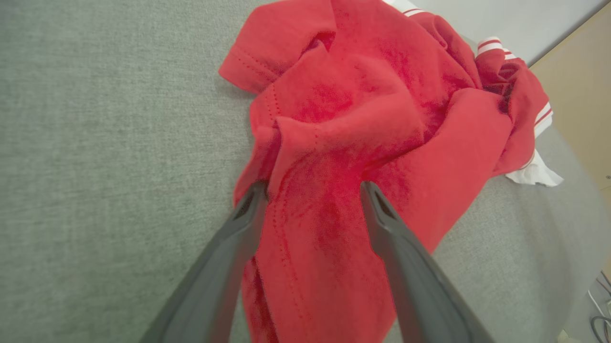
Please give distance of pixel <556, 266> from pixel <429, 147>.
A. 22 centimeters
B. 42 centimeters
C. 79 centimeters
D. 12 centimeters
A.
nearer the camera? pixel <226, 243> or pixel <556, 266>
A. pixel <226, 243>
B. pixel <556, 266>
A.
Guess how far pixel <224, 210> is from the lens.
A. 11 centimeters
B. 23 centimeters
A.
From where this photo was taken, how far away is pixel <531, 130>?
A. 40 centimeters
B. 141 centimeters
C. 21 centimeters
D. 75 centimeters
C.
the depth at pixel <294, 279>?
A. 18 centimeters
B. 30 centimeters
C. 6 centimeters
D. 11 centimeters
D.
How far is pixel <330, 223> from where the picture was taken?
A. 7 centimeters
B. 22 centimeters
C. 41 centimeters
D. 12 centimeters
D.
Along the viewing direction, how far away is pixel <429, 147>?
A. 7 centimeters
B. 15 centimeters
B.
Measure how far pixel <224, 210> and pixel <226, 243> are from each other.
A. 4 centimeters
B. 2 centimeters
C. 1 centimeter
A.
